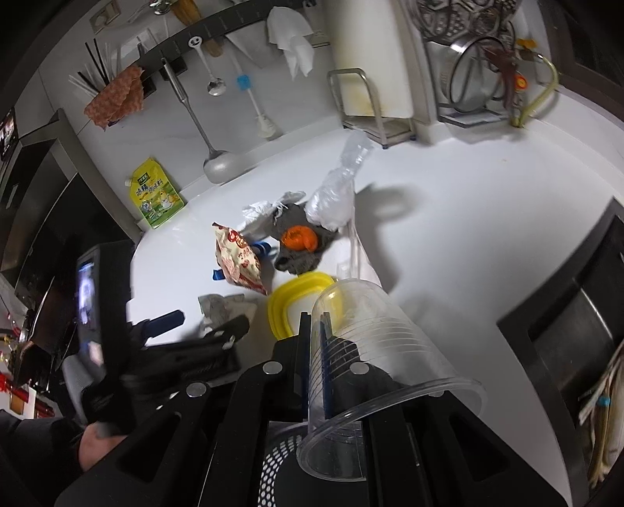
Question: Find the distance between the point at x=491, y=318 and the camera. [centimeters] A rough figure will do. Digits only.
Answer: 17

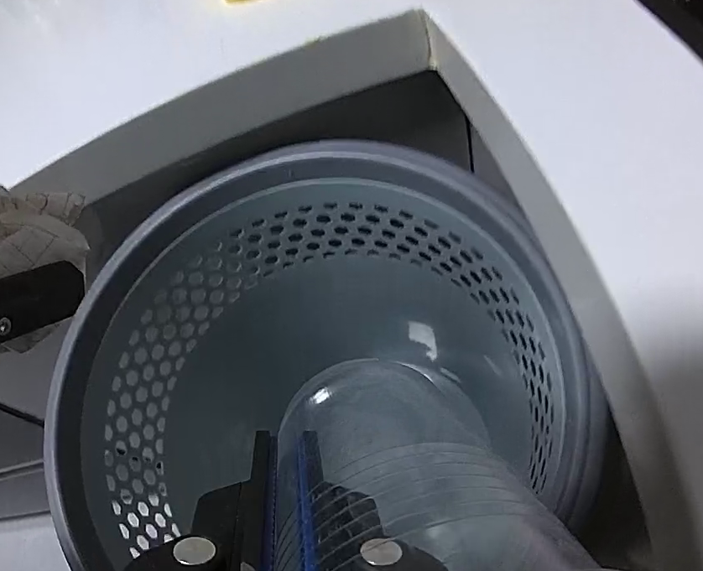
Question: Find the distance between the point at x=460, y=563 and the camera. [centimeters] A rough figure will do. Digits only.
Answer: 8

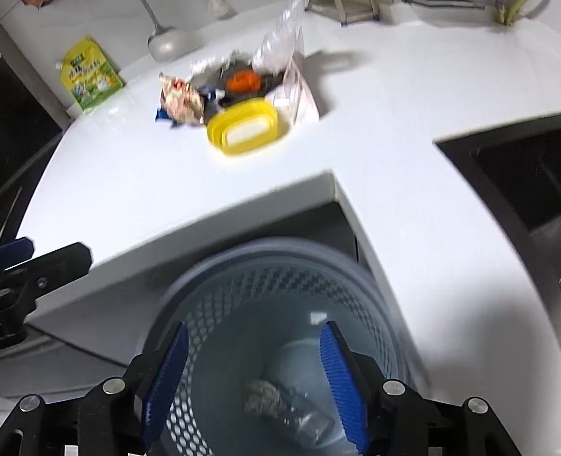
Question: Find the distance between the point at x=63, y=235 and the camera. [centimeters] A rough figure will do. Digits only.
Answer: 30

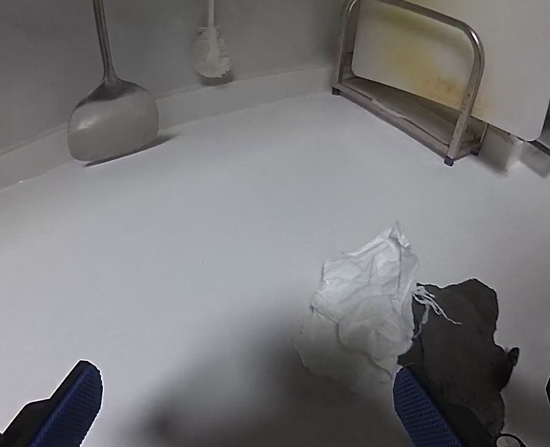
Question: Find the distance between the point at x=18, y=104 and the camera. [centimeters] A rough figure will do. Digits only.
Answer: 30

